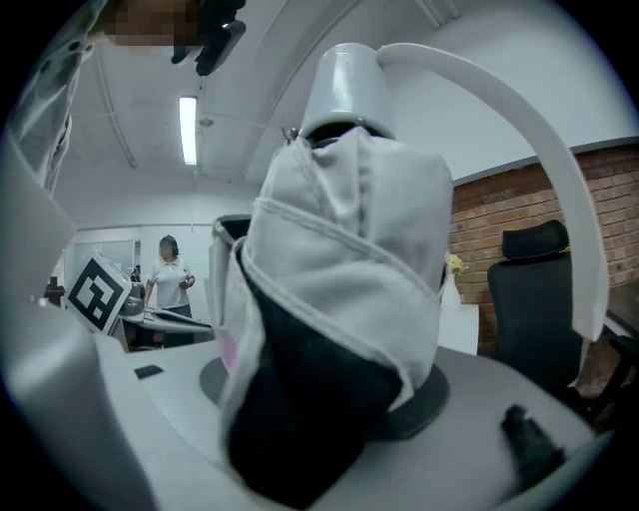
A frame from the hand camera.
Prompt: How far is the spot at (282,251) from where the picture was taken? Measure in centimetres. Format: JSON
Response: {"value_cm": 6.8}

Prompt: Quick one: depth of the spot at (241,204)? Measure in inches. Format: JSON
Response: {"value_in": 116.8}

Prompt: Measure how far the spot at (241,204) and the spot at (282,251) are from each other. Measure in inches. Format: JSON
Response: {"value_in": 139.7}

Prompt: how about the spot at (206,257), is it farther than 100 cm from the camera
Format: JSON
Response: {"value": true}

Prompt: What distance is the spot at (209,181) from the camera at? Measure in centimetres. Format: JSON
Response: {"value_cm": 248.2}

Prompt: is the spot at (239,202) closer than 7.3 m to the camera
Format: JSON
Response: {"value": true}

